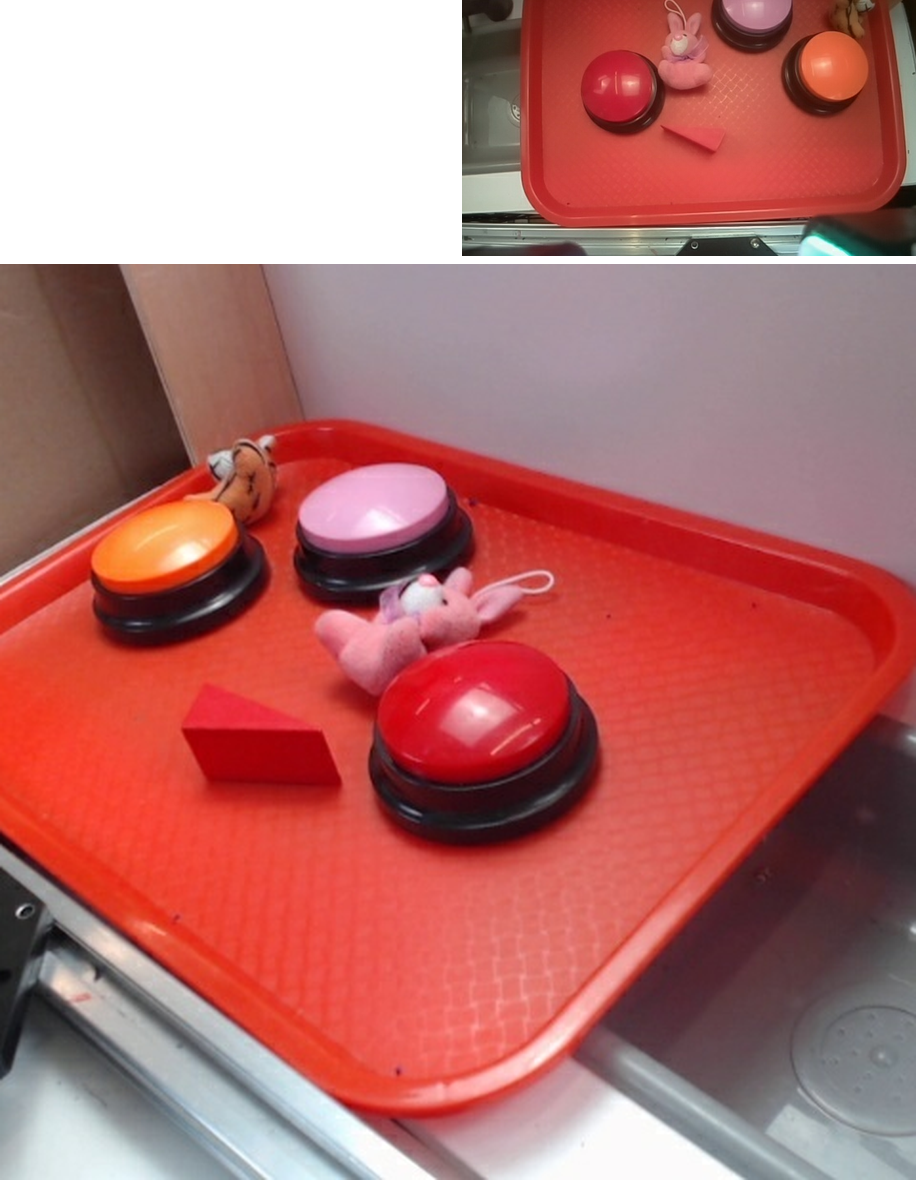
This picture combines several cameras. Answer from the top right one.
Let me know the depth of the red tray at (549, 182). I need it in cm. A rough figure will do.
It's roughly 30 centimeters from the lens.
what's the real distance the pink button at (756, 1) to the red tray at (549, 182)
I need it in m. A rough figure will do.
That's roughly 0.29 meters.
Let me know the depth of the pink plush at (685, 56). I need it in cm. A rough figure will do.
Depth: 27 centimeters.
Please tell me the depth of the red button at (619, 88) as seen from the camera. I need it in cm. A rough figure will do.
Looks like 27 centimeters.
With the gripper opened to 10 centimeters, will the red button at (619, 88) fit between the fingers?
yes
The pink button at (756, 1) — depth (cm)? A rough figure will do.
The camera is 27 centimeters from the pink button at (756, 1).
